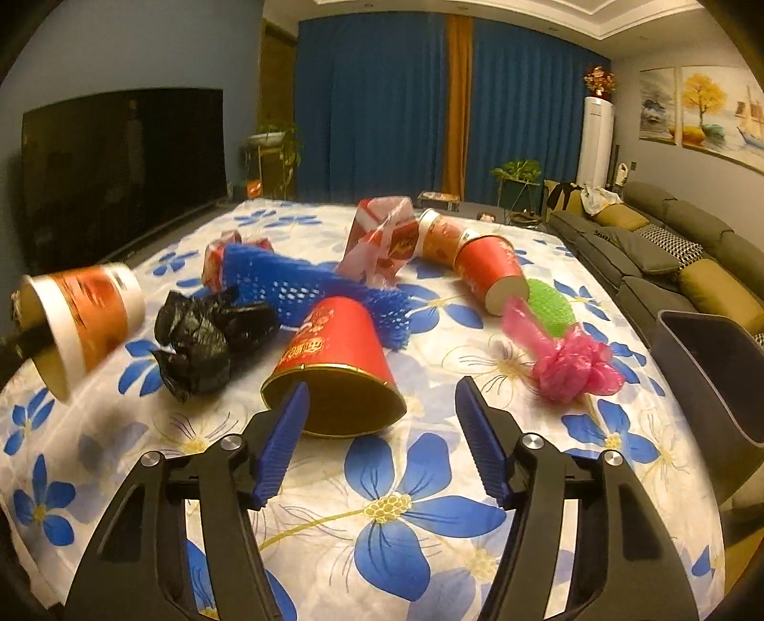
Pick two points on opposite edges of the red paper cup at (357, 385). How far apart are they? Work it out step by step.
Actual size ≈ 8.1 cm
Edges: (292, 340), (402, 416)
Size in the image = √((402 − 292)² + (416 − 340)²) = 134 px
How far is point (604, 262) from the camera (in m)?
1.351
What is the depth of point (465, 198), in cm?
311.3
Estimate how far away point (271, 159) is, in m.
2.047
